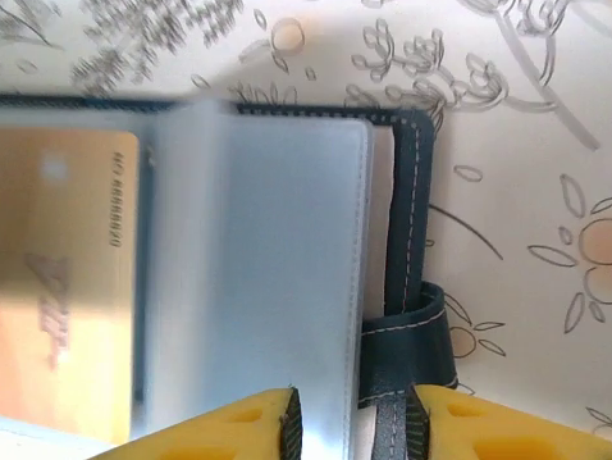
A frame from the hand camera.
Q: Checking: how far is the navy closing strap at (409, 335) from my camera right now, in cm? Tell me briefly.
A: Around 11.5 centimeters.
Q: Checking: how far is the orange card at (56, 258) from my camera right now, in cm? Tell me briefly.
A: Around 14.5 centimeters.
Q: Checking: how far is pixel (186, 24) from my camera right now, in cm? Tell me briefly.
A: Around 14.1 centimeters.
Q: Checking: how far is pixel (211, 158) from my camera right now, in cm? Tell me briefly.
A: Around 13.0 centimeters.
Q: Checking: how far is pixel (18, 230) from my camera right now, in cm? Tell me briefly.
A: Around 14.9 centimeters.
